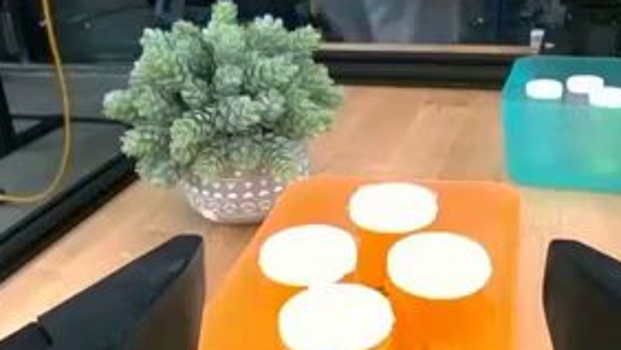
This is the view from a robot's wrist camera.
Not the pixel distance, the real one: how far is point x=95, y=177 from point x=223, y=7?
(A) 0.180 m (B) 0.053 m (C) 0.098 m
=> A
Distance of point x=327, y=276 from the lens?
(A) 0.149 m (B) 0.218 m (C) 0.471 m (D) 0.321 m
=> D
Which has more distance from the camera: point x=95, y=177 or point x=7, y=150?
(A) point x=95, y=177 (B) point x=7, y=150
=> B
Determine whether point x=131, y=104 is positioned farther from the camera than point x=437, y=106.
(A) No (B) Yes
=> A
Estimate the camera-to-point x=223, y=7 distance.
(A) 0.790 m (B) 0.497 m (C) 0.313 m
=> B
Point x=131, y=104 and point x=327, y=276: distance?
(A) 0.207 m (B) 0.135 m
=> A
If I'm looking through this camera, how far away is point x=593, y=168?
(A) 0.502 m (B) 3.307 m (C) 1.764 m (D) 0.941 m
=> A
